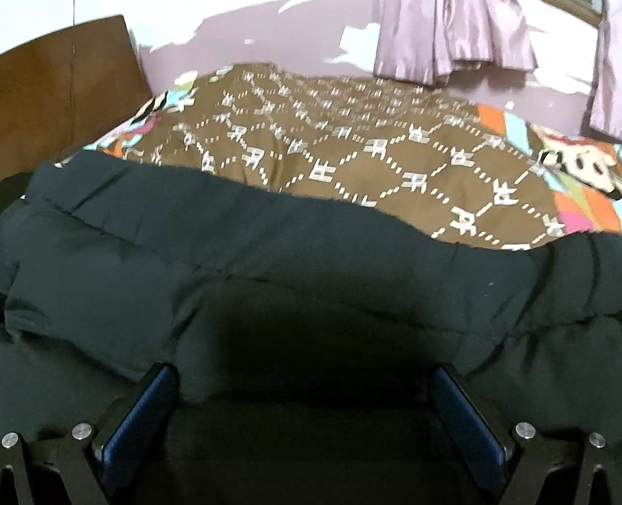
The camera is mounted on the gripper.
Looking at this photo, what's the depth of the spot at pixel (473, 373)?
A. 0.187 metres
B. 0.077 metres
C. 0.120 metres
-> C.
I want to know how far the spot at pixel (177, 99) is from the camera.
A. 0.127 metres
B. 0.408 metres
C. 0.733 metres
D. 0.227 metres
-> C.
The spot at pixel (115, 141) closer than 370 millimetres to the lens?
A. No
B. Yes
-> A.
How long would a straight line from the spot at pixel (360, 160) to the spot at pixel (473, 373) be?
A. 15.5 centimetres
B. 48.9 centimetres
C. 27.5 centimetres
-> C.
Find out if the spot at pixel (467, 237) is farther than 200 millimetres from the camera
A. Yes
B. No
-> A.
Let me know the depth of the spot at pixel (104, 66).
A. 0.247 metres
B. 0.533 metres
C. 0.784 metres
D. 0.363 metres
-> C.
